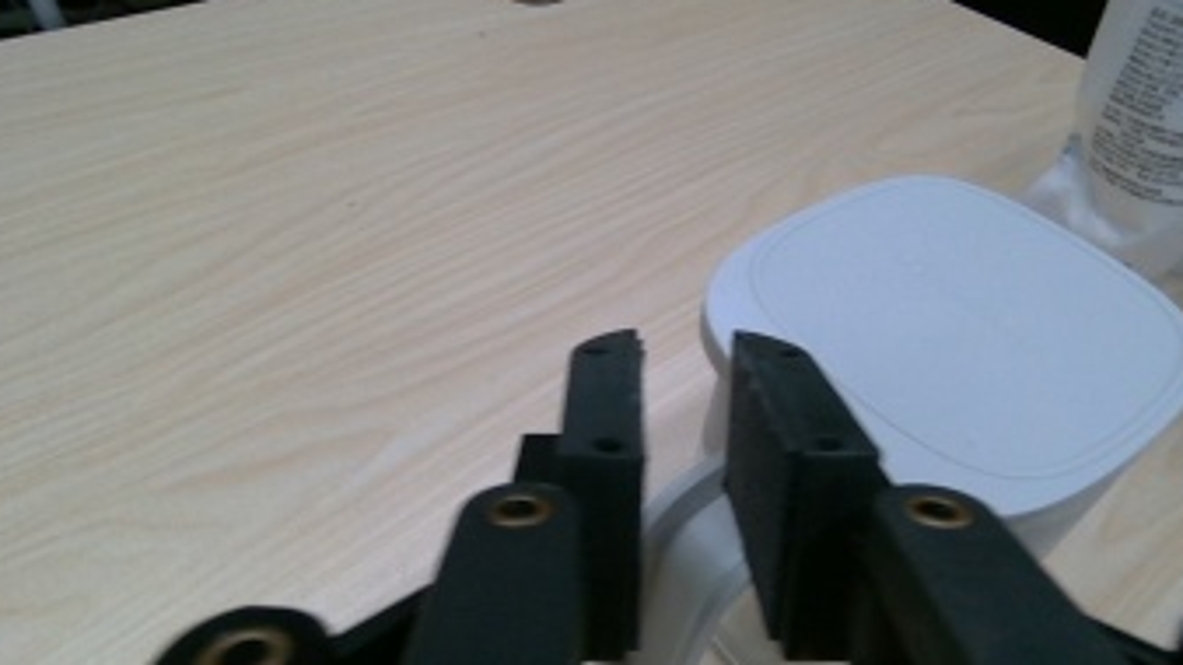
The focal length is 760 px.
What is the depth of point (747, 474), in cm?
9.8
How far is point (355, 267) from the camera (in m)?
0.303
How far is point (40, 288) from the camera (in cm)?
28.3
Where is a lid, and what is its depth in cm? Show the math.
Position in the image: (1013, 358)
Edges: (777, 227), (1137, 451)
Size in pixels = √((1137 - 777)² + (451 - 227)²) = 424 px
True size ≈ 7.1 cm
Depth = focal length · true size / size in pixels = 760 · 7.1 / 424 = 12.7 cm
